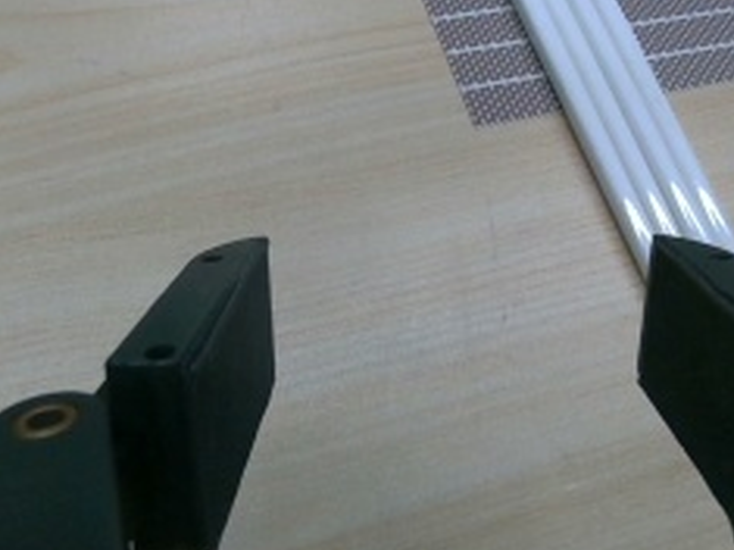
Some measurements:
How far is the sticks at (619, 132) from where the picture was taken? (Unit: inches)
Looks like 6.7 in.
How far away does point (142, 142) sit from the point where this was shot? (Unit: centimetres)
16.7 cm from the camera.
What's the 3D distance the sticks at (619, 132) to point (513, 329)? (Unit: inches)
Estimated: 2.4 in.
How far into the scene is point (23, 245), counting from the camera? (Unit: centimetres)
The camera is 15.5 cm from point (23, 245).
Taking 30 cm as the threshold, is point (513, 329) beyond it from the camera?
nope
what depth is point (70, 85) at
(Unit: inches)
About 6.8 in from the camera.
